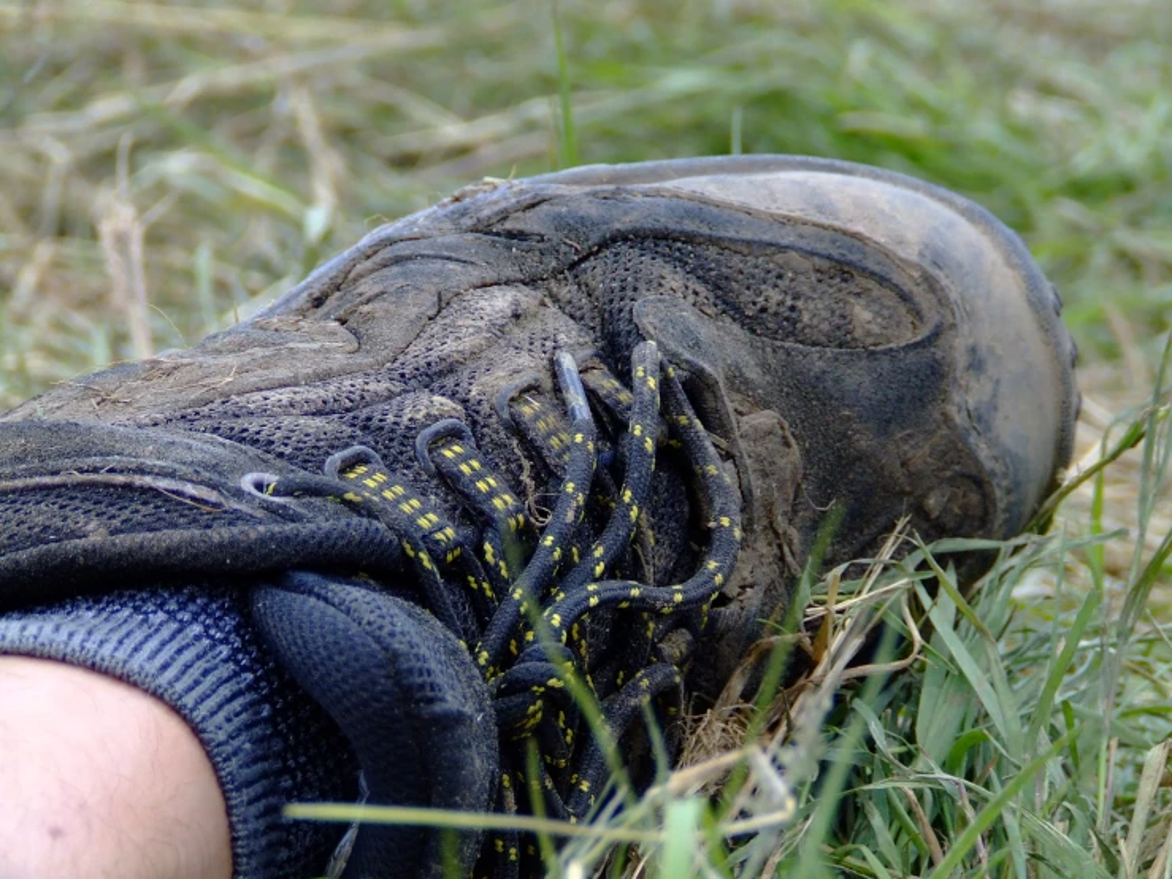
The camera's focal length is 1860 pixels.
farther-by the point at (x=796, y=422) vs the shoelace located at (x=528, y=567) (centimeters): 7
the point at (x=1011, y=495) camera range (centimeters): 50
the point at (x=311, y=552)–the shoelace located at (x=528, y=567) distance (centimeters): 6
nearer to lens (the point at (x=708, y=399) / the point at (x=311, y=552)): point at (x=311, y=552)
